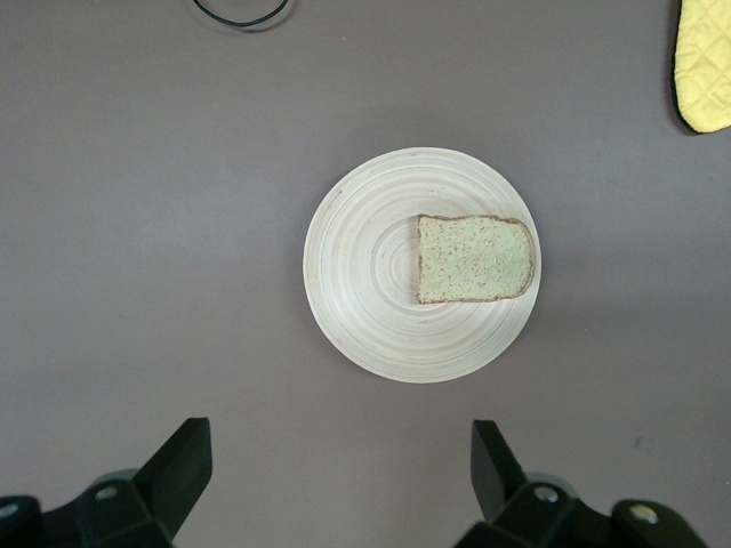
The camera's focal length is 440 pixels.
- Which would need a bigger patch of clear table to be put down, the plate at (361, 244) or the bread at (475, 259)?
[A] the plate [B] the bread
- [A] the plate
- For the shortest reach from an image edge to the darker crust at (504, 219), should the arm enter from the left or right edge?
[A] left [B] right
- [B] right
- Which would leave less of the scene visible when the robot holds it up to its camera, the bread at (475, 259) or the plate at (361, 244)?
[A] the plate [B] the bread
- [A] the plate
